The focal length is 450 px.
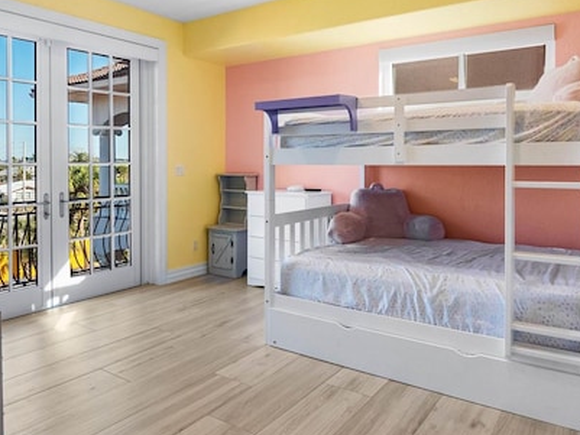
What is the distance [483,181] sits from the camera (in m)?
3.38

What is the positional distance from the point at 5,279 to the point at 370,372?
2.88 metres

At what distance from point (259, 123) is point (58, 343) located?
2674 mm

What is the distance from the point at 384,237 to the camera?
3547mm

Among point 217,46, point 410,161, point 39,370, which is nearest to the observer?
point 410,161

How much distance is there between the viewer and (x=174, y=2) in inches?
154

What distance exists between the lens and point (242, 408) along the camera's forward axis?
89.3 inches

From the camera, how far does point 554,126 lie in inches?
74.9

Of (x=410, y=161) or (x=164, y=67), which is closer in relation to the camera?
(x=410, y=161)

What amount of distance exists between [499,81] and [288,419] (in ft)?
9.25

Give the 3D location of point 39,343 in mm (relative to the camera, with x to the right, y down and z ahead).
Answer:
(-1617, 804, 3190)

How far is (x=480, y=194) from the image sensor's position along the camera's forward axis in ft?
11.2

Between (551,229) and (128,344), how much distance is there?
9.97 feet

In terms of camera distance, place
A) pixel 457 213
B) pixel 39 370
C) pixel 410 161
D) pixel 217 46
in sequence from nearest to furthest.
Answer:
pixel 410 161, pixel 39 370, pixel 457 213, pixel 217 46

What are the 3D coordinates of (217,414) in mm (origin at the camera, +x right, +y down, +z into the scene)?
(-325, 909, 2230)

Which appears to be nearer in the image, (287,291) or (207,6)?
(287,291)

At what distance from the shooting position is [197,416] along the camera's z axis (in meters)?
2.22

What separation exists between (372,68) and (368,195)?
46.6 inches

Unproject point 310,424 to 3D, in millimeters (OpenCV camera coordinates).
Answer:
(102, 923, 2110)

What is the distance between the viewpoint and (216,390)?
8.02 ft

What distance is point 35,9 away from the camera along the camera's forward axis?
3.48 meters

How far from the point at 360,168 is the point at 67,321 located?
8.58 ft

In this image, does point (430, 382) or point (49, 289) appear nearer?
point (430, 382)
